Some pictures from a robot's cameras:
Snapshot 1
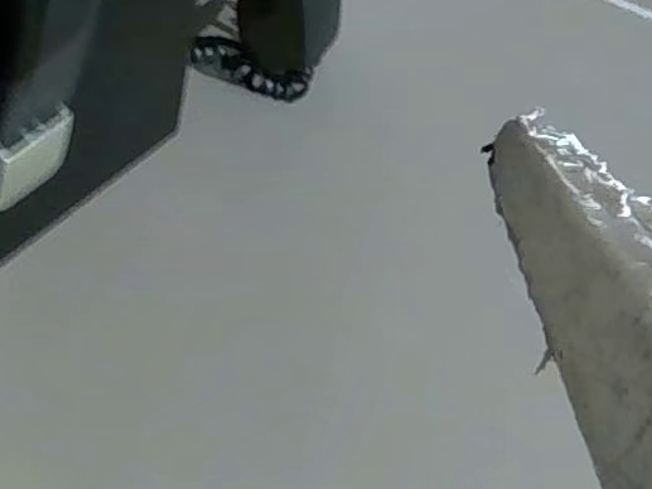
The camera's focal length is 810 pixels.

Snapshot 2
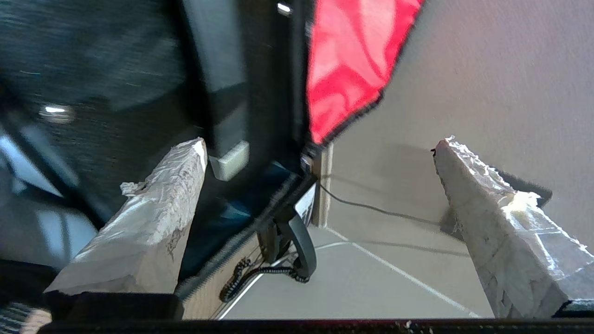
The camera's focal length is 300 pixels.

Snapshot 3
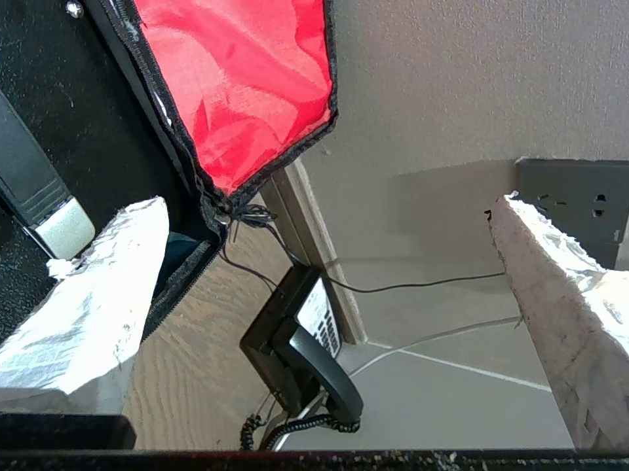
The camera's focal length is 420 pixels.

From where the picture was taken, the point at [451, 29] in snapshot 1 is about 21.3 in away.
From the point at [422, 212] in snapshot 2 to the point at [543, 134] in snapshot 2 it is 8.9 in.
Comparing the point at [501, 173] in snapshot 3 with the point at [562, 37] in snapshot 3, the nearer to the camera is the point at [562, 37] in snapshot 3.
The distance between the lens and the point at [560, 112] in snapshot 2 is 13.4 in.
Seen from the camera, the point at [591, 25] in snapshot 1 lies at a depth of 19.5 in.
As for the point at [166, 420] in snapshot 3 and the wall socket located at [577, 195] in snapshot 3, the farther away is the point at [166, 420] in snapshot 3.
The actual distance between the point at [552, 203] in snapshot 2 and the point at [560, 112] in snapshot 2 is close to 5.4 in.
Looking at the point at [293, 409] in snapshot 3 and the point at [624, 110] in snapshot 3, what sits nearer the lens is the point at [624, 110] in snapshot 3.
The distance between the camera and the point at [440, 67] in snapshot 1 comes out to 20.9 in.
